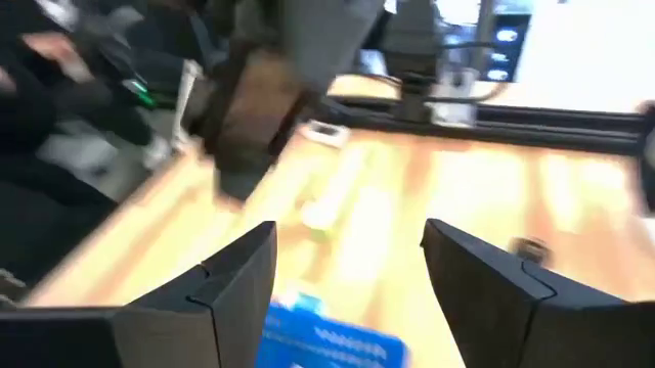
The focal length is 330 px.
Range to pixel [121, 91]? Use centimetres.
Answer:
70.4
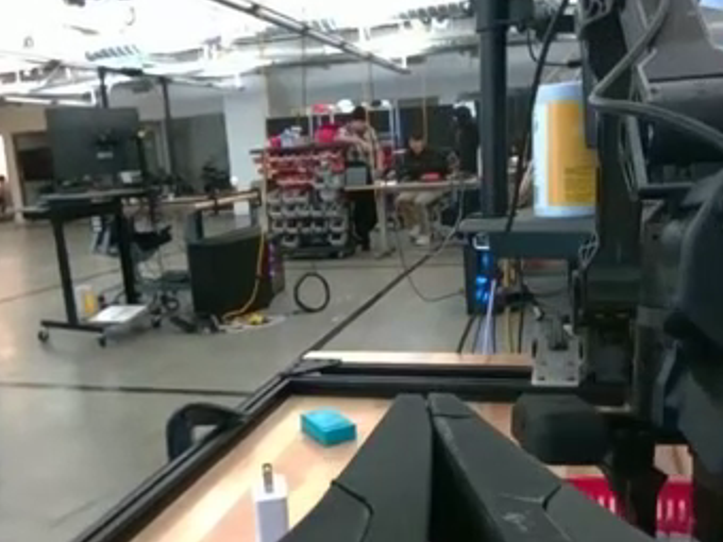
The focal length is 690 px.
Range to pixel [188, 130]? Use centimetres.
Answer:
538.4
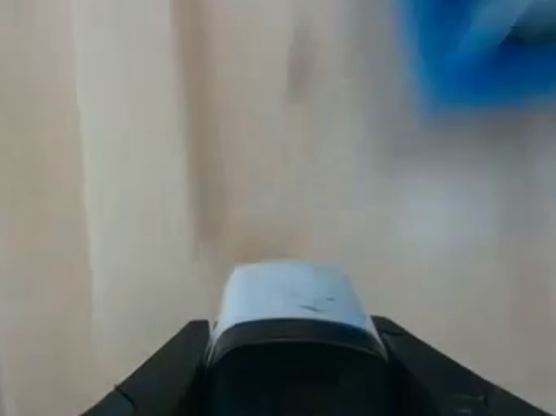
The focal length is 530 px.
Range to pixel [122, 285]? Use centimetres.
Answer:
20.2
